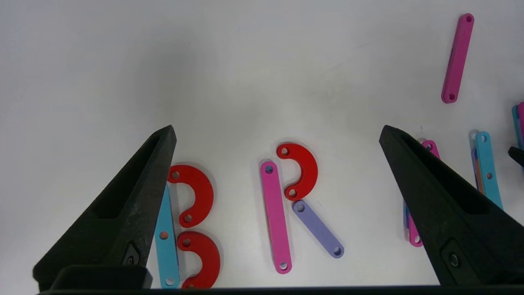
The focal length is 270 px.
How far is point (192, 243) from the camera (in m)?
0.294
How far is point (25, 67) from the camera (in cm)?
28.7
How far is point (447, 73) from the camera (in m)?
0.355
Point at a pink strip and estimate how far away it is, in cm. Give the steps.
Location: (272, 189)
Edges: (268, 161), (284, 273)
Size in the image = sqrt((284 - 268)**2 + (273 - 161)**2) = 113 px
True size ~ 13.2 cm
Distance = focal length * true size / size in the image = 270 * 13.2 / 113 = 31.5 cm
